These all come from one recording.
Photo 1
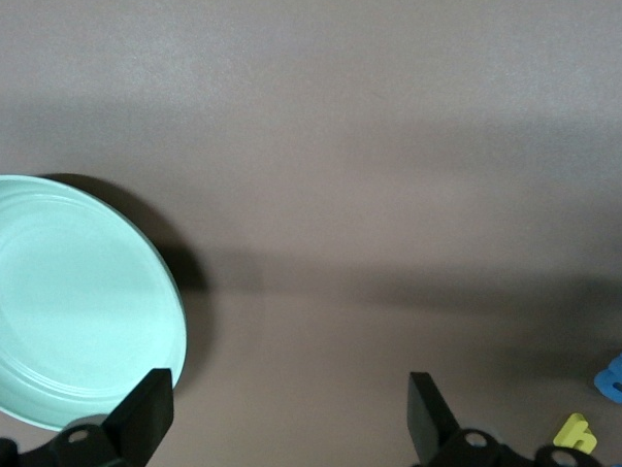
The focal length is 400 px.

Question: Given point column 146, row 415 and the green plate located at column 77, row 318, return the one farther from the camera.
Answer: Looks like the green plate located at column 77, row 318.

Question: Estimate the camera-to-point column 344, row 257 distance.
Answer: The depth is 27.2 centimetres.

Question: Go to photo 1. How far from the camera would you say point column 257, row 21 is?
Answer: Approximately 23.5 centimetres.

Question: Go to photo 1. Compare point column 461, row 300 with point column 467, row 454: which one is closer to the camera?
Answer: Point column 467, row 454 is closest.

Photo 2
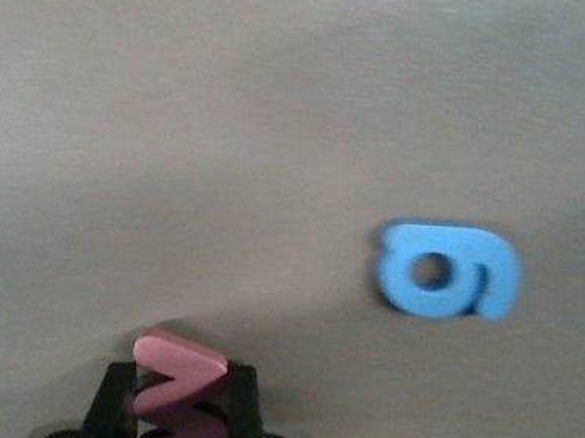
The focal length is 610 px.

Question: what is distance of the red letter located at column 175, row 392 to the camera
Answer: I'd say 14.8 centimetres.

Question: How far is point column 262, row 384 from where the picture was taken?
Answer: Somewhere near 16.5 centimetres.

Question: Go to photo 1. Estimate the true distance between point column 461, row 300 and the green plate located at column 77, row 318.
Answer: About 28.4 centimetres, straight-line.

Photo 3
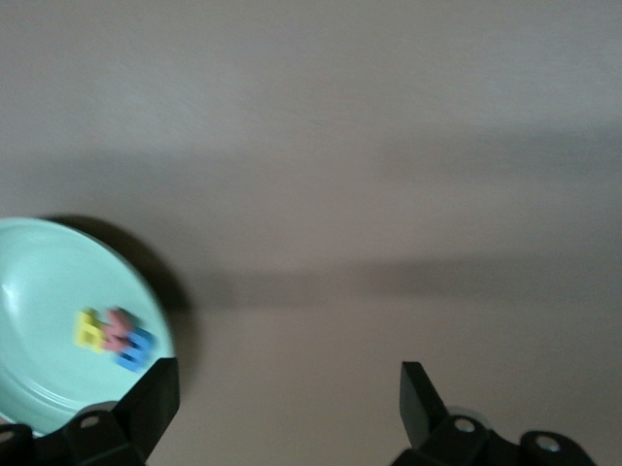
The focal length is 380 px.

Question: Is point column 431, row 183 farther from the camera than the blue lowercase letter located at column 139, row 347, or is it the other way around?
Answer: Farther: the blue lowercase letter located at column 139, row 347

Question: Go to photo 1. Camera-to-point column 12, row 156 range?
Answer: It's roughly 27.3 centimetres from the lens.

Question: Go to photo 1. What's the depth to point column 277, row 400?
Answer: Maybe 31.3 centimetres.

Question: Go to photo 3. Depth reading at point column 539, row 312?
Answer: 27.3 centimetres from the camera.

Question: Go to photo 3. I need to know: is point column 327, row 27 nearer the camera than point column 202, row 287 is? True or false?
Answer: True

